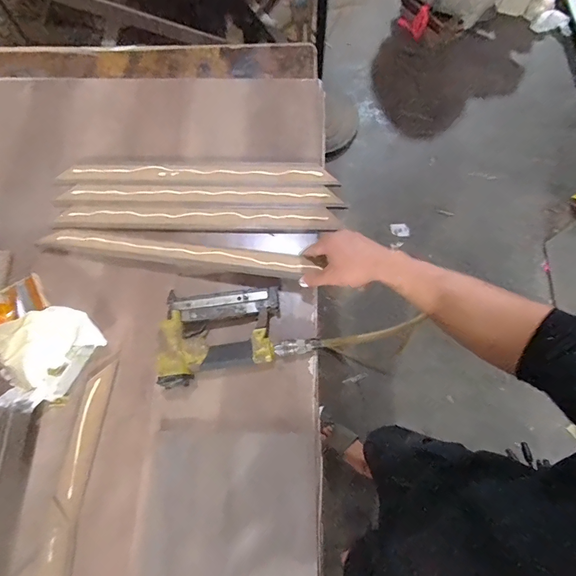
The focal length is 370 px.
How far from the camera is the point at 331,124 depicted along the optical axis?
1732 mm

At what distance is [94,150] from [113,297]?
35.0 cm

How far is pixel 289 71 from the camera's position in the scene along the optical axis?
763mm

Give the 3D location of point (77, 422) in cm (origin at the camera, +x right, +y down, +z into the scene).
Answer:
(-32.3, 20.7, 56.0)

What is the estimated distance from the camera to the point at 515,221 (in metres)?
1.624

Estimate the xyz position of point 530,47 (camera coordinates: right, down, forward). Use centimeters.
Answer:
(128.5, -127.7, 196.6)

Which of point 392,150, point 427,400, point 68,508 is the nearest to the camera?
point 68,508

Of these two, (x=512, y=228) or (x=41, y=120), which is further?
(x=512, y=228)

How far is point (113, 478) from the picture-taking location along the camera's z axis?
0.543m

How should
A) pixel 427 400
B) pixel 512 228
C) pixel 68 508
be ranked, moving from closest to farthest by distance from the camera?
pixel 68 508 < pixel 427 400 < pixel 512 228

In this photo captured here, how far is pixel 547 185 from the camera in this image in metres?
1.712

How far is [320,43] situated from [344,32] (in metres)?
0.483

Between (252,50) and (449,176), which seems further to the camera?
(449,176)

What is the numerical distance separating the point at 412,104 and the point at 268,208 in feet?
5.304

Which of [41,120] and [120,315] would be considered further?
[41,120]

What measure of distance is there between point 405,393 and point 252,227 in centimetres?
108.2

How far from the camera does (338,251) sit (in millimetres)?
550

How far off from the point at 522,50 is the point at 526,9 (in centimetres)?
20.1

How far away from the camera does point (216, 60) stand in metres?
0.767

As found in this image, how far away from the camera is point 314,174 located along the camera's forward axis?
66.9 centimetres

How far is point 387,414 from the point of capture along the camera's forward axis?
4.708ft

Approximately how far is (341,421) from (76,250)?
112.5cm

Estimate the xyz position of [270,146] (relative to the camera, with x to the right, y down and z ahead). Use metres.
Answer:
(-0.034, -0.285, 0.740)
